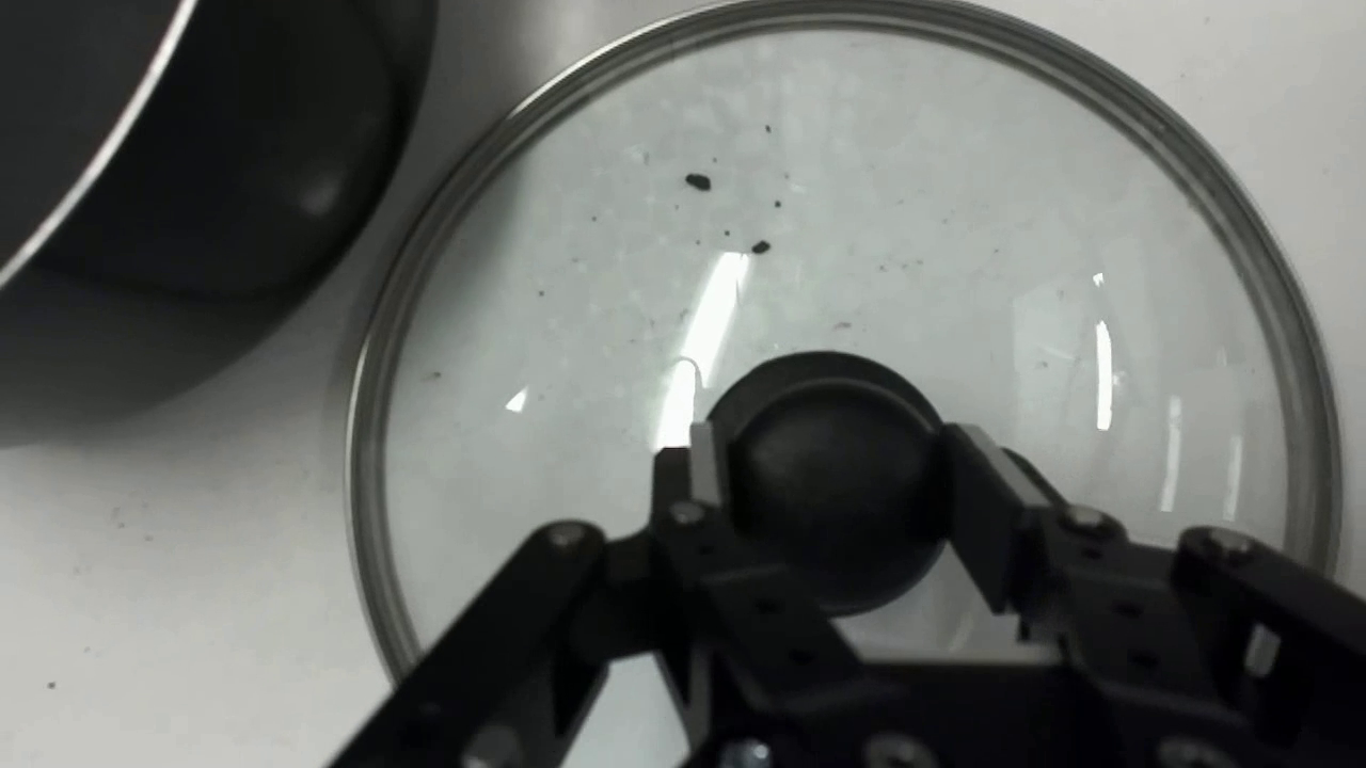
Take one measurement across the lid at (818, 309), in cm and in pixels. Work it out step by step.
Physical span ≈ 24.2 cm
Opposite edges: (361, 362), (1281, 257)
Span in pixels = √((1281 − 361)² + (362 − 257)²) = 926 px
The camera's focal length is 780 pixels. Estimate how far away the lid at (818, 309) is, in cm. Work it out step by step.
Depth = focal length × physical span ÷ span in pixels = 780 × 24.2 ÷ 926 = 20.4 cm
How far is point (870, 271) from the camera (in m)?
0.21
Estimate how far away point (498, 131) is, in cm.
21.7
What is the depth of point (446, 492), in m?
0.22
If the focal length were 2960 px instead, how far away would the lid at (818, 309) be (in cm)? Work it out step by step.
Depth = focal length × physical span ÷ span in pixels = 2960 × 24.2 ÷ 926 = 77.4 cm
